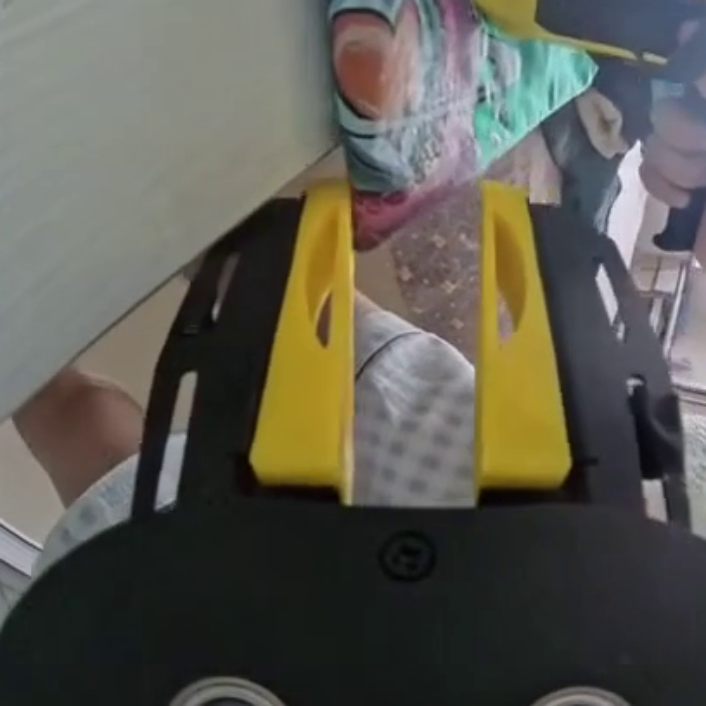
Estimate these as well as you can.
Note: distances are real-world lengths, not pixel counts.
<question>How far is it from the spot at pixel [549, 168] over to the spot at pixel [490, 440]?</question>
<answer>Approximately 118 centimetres</answer>
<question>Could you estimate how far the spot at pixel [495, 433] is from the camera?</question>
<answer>Approximately 7 centimetres</answer>
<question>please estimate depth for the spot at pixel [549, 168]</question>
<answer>Approximately 107 centimetres</answer>
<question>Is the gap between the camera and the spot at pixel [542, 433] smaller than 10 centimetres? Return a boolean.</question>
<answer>True</answer>
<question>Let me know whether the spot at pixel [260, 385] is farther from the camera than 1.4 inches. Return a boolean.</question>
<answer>True</answer>
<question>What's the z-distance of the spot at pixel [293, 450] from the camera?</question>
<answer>Approximately 7 centimetres</answer>
